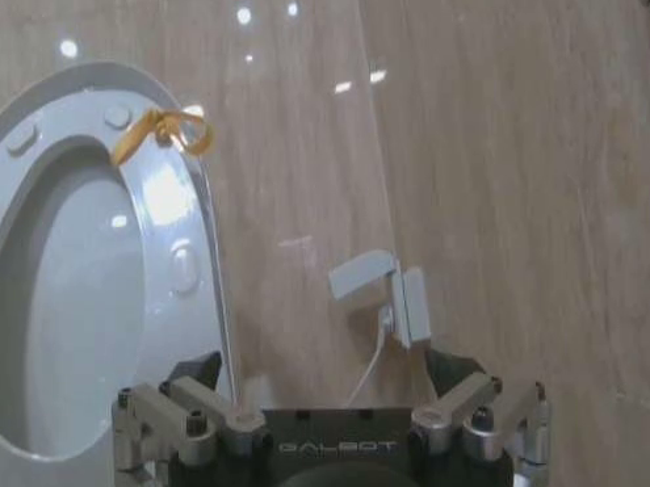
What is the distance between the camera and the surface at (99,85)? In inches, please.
~23.5in

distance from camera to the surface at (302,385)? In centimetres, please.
~81.2cm

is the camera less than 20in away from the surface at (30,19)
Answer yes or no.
no

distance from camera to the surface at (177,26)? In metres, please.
~0.851m

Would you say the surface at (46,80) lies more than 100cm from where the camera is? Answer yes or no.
no

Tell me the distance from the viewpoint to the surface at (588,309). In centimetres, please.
~29.8cm

